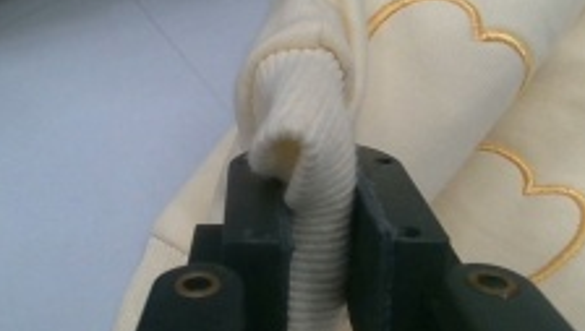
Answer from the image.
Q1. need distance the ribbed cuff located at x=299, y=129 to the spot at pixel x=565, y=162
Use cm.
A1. 11.4 cm.

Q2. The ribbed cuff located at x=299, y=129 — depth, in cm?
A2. 9.1 cm.

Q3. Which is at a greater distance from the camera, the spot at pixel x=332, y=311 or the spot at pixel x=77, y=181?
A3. The spot at pixel x=77, y=181.

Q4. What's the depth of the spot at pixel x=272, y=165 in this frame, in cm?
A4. 9.7 cm.

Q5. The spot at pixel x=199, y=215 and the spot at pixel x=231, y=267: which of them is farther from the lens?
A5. The spot at pixel x=199, y=215.

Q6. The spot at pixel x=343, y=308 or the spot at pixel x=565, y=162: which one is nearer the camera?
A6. The spot at pixel x=343, y=308.

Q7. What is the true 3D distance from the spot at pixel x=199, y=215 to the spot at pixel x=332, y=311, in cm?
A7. 9.3 cm.

